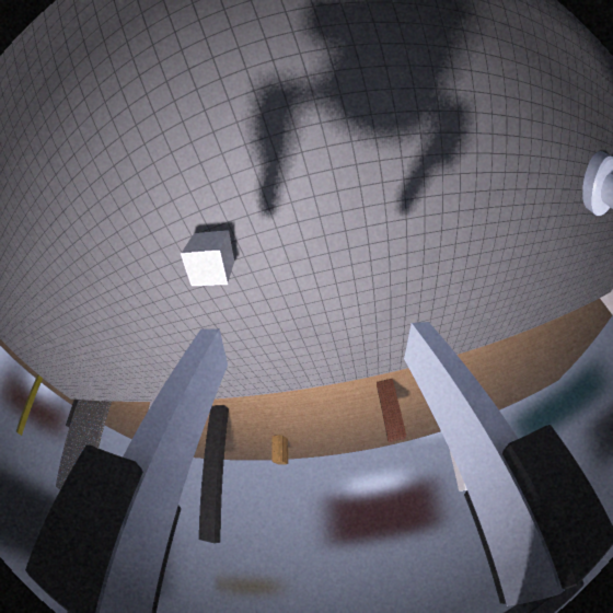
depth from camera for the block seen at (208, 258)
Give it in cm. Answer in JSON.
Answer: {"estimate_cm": 17.6}
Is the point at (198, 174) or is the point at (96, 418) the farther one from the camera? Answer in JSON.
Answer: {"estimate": "point at (96, 418)"}
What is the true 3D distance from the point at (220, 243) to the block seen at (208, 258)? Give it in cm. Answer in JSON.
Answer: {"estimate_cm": 1.5}
